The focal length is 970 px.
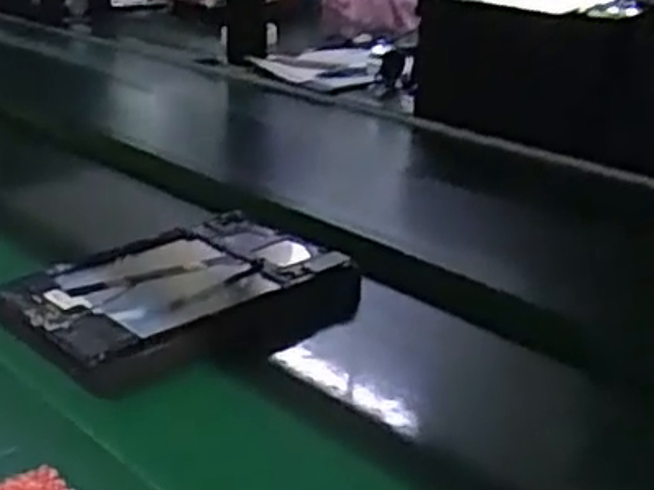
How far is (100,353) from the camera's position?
23.75 inches

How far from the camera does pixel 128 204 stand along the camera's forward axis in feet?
3.32

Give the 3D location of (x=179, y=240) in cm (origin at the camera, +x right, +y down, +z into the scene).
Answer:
(-11.9, -0.4, 78.0)

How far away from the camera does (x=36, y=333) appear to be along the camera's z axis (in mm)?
643

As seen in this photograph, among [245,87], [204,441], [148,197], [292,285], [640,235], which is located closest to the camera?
[204,441]

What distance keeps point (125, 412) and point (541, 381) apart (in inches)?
11.23

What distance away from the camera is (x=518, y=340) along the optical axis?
72.2 centimetres

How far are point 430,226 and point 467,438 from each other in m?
0.32

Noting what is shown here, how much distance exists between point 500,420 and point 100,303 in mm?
284

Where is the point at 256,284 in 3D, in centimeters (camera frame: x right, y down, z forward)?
(-5.2, 2.9, 71.1)

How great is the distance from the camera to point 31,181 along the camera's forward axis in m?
1.45

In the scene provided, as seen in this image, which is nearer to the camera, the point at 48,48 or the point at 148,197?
the point at 148,197

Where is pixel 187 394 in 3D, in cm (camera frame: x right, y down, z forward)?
(-9.1, 9.8, 62.8)

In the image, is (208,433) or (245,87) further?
(245,87)

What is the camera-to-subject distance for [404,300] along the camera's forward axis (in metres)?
0.75

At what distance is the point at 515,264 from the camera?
878 millimetres

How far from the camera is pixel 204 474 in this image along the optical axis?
59.1cm

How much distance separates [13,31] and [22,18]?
52 mm

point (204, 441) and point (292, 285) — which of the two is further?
point (292, 285)

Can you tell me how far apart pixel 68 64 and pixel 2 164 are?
187mm

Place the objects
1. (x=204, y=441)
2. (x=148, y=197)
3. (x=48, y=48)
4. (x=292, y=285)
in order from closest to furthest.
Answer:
(x=204, y=441) → (x=292, y=285) → (x=148, y=197) → (x=48, y=48)

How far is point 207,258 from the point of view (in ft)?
2.48

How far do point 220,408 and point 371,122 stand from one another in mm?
661
